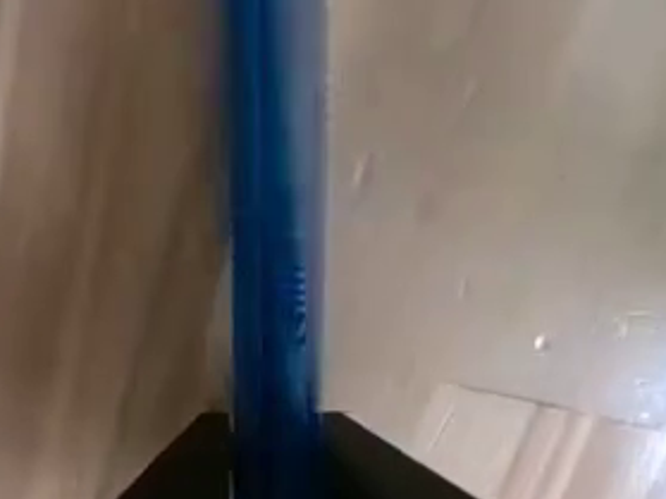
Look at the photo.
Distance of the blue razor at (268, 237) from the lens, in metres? 0.089 m
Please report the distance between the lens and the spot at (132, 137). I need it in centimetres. 8.4 cm
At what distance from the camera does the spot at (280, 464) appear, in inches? 3.7 in
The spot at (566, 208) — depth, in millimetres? 104 mm
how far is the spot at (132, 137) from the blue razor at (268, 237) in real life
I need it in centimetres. 1.9 cm
